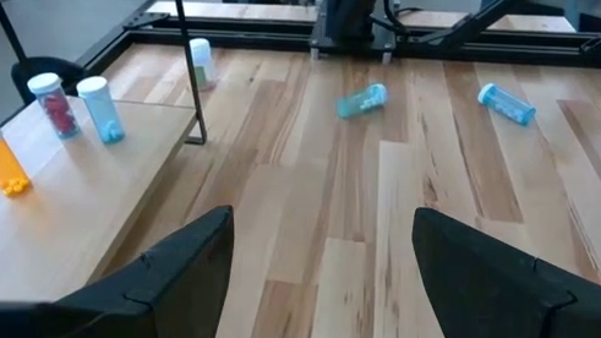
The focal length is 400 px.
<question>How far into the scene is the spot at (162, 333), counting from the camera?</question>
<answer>6.0 centimeters</answer>
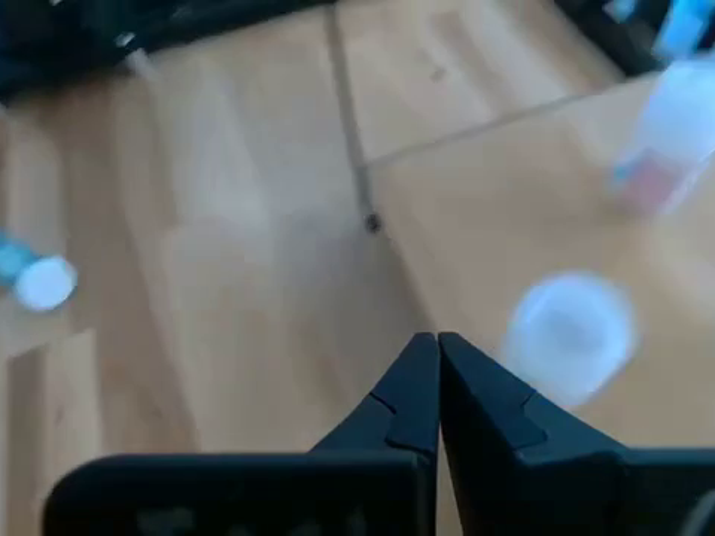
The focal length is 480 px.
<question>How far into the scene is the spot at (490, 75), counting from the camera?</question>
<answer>33.8 centimeters</answer>
